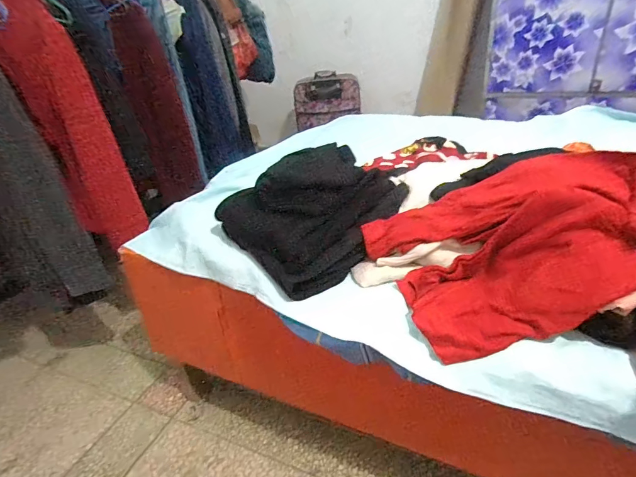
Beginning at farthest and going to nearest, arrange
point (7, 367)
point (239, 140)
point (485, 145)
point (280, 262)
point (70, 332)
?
point (239, 140) > point (485, 145) > point (70, 332) > point (7, 367) > point (280, 262)

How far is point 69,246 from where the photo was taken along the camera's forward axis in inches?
43.70

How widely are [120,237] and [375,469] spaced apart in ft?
3.169

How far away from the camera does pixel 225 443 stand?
1.047 metres

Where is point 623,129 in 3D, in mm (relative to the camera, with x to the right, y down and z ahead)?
(1075, -383, 1351)

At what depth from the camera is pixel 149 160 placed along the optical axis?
1.283m

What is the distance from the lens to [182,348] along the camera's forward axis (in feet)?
3.349

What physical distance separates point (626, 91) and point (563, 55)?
29.6 centimetres

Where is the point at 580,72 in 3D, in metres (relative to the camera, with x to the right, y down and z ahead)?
(1.110, -0.700, 1.621)

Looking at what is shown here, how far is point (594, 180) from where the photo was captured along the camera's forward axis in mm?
552

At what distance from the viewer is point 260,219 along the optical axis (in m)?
0.695

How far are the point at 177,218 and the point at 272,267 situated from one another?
284 mm

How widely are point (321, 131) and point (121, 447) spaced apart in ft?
4.117

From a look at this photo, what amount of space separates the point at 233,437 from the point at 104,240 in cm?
69.0

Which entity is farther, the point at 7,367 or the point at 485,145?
the point at 485,145

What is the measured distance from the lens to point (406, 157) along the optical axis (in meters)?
1.119

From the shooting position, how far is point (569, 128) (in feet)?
4.668

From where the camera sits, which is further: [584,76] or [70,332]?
[584,76]

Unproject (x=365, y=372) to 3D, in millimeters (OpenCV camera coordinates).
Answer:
(129, 361, 1042)

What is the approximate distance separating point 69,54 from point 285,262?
800mm

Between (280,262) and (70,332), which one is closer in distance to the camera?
(280,262)

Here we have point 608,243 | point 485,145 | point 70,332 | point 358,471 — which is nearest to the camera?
point 608,243

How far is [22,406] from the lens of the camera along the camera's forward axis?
1068 millimetres
